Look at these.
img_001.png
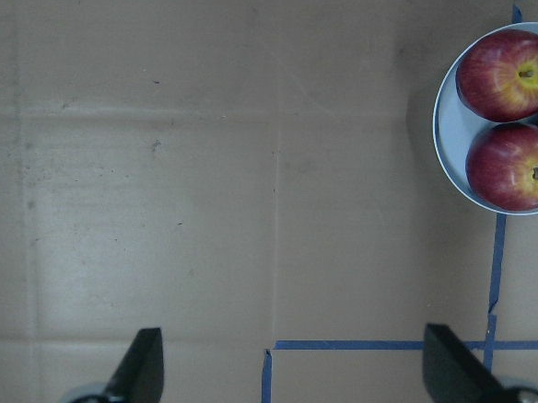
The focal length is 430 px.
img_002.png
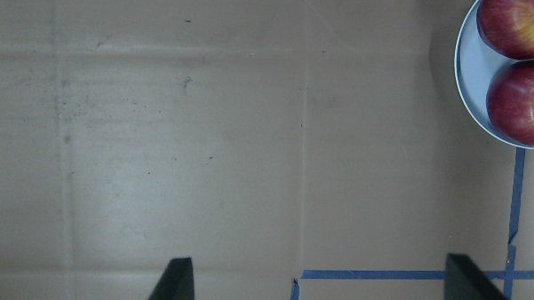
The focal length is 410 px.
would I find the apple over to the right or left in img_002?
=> Right
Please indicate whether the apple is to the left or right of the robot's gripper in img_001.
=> Right
